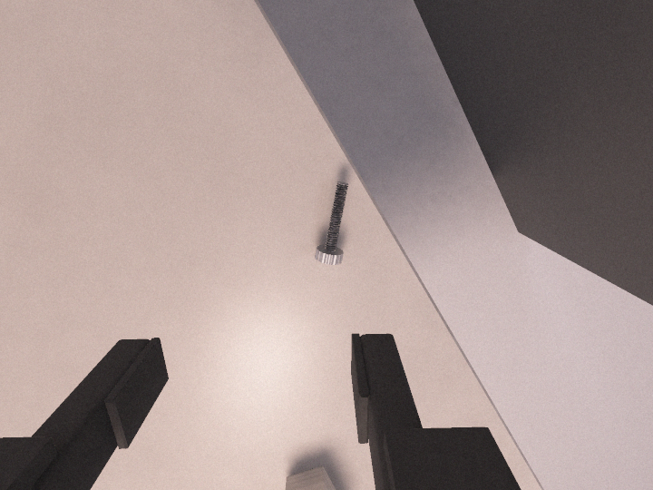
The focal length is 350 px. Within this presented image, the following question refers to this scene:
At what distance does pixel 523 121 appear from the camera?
2.152 ft

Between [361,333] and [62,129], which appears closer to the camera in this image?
[62,129]

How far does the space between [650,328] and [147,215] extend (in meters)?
1.499

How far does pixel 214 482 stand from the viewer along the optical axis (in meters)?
0.322

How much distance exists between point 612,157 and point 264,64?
0.530 m

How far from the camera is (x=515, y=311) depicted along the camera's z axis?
1.089 meters

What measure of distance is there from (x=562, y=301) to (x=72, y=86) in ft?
4.182

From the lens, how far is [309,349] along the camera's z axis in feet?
0.907

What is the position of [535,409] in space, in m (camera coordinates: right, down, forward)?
(0.736, 0.580, 1.225)

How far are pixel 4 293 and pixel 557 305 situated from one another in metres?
1.276

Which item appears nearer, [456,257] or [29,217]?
[29,217]

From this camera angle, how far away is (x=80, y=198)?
0.759 feet

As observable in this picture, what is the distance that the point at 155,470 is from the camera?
0.315 meters

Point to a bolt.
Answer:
(330, 248)

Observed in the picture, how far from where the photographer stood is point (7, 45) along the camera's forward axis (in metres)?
0.201

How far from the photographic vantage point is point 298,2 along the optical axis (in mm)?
798

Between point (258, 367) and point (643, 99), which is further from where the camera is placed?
point (643, 99)

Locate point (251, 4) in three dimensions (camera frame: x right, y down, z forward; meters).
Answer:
(-0.043, -0.137, 0.198)
